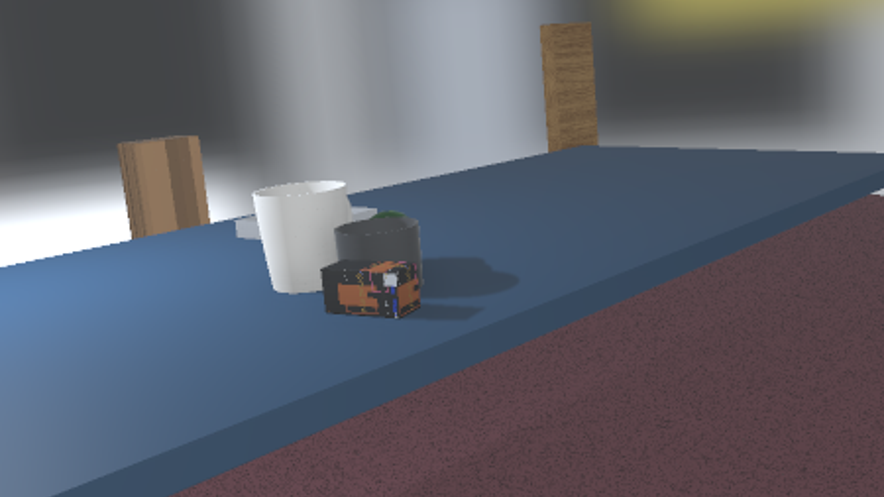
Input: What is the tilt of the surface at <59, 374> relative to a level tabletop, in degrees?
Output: 0
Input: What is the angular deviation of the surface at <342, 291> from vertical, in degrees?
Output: 0
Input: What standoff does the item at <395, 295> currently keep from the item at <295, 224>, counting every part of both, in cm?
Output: 6
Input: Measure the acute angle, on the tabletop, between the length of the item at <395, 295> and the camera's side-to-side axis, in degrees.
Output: 30
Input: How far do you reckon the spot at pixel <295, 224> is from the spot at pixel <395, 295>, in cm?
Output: 17
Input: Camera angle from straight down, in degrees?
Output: 78
